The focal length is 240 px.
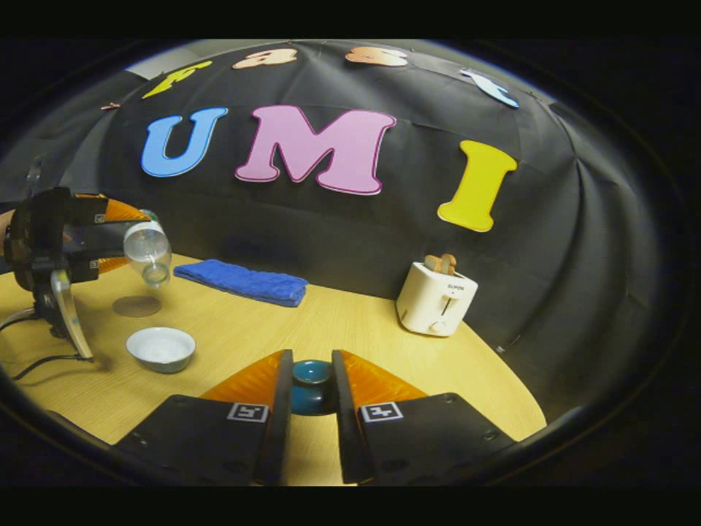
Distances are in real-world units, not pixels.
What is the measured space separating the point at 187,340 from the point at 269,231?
448mm

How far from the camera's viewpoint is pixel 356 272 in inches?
25.73

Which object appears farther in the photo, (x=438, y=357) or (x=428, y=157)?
(x=428, y=157)

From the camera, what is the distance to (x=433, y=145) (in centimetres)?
52.9

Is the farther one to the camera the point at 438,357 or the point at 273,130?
the point at 273,130

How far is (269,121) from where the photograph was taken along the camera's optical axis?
51.8 cm

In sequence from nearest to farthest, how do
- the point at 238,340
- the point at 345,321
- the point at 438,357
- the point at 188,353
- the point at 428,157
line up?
the point at 188,353 < the point at 238,340 < the point at 438,357 < the point at 345,321 < the point at 428,157

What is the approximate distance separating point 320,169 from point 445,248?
41.1 cm

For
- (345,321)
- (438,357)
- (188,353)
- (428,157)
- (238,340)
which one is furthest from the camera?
(428,157)

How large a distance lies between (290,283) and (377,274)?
24.3 centimetres

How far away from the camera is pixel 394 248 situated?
0.622 m

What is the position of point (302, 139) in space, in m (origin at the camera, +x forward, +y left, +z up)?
(0.529, 0.112, 0.372)

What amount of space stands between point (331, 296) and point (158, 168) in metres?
0.774

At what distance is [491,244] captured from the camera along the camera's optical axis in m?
0.603

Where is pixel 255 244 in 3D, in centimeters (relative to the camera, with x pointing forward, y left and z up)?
(63.1, 27.3, 6.3)

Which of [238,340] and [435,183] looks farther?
[435,183]

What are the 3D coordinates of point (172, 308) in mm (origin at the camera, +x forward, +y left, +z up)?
(341, 334, -99)

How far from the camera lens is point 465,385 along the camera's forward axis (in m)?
0.310

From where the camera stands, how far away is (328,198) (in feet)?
1.900

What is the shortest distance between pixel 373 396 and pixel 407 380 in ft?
0.897

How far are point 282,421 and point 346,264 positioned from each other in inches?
23.10

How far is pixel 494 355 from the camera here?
1.430ft

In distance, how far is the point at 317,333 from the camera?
16.11 inches
